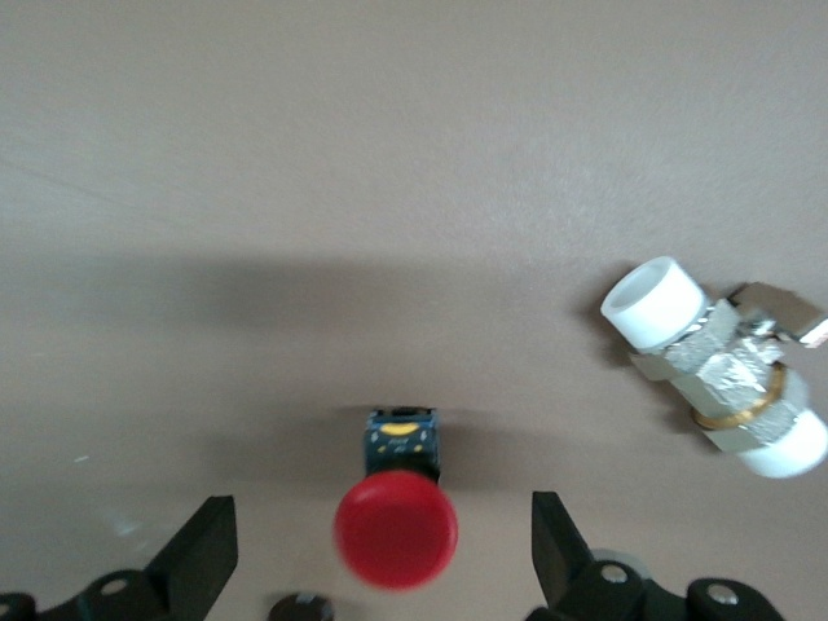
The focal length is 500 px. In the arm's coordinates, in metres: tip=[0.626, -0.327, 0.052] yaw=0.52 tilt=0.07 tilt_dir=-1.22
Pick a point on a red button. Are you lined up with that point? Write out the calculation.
Red button: at (397, 528)
Going straight down, the gripper lands at: (386, 505)
Gap right in the picture ≈ 0.004 m
Gap up in the picture ≈ 0.000 m
Picture right, in the arm's axes = (cos(yaw), sin(yaw)) = (cos(0.52), sin(0.52)) = (0.868, 0.497)
Picture up, in the arm's axes = (-sin(yaw), cos(yaw)) = (-0.497, 0.868)
Move = gap right * picture right + gap up * picture up = 0.004 * (0.868, 0.497) + 0.000 * (-0.497, 0.868) = (0.003, 0.002) m
Goal = tip + move = (0.626, -0.327) + (0.003, 0.002) = (0.629, -0.325) m
Length of the move = sqrt(0.003^2 + 0.002^2) = 0.004 m
Lined up (within 0.02 m)? 0.004 < 0.02, so yes
